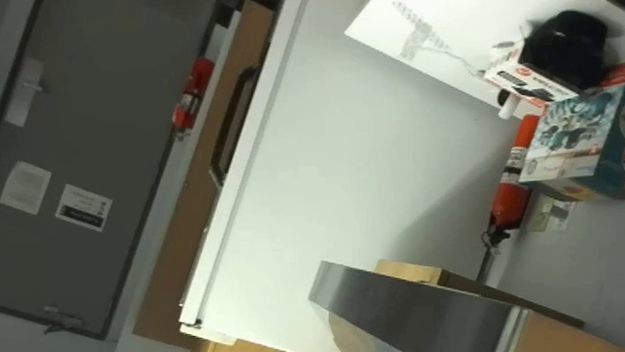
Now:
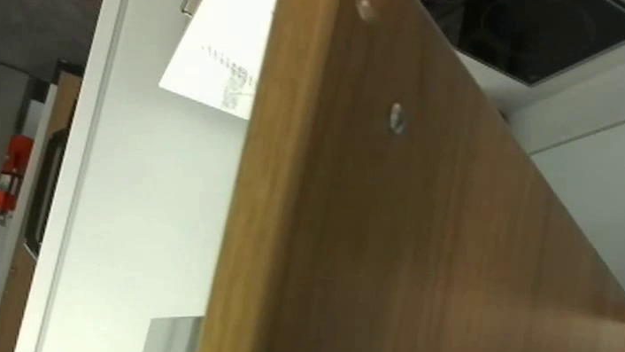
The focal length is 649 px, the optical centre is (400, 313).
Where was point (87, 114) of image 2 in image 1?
[277, 57]
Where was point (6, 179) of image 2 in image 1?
[188, 99]
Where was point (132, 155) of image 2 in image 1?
[312, 98]
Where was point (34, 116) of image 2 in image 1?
[217, 40]
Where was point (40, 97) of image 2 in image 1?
[224, 22]
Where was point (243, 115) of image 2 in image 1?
[418, 69]
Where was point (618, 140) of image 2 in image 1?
out of view
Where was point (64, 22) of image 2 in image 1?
out of view
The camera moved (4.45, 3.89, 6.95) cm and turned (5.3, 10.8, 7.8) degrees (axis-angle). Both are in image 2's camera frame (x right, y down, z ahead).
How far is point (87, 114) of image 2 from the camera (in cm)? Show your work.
Match in image 1: (277, 57)
Lens distortion: small
Without the rotation = (277, 57) rotated by (-5.3, -10.8, -7.8) degrees = (119, 139)
Disparity in x = 119 - 87 = 32 px
Pixels from centre = 119 - 400 = -281 px
Depth = (focal length · move right - pixels from centre · move ahead) / disparity = (649 · 4.45 - (-281) · 6.95) / 32 = (2888.05 - (-1952.95)) / 32 = 4841 / 32 = 151.3 cm
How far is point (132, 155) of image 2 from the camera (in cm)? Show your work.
Match in image 1: (312, 98)
Lens distortion: small
Without the rotation = (312, 98) rotated by (-5.3, -10.8, -7.8) degrees = (161, 177)
Disparity in x = 161 - 132 = 29 px
Pixels from centre = 161 - 400 = -239 px
Depth = (focal length · move right - pixels from centre · move ahead) / disparity = (649 · 4.45 - (-239) · 6.95) / 29 = (2888.05 - (-1661.05)) / 29 = 4549.1 / 29 = 156.9 cm
